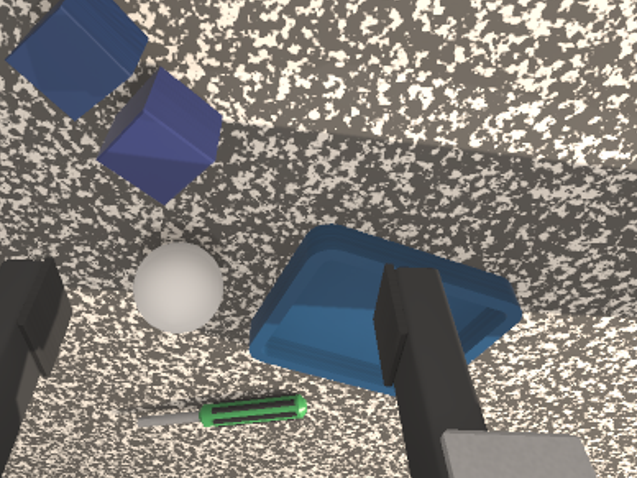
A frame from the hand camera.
TCP to the block @ 79,50 along tool axis - 7.6 centimeters
end effector lateral offset to the ball - 2.6 centimeters left
finger-to-block @ 161,138 gap - 7.9 centimeters
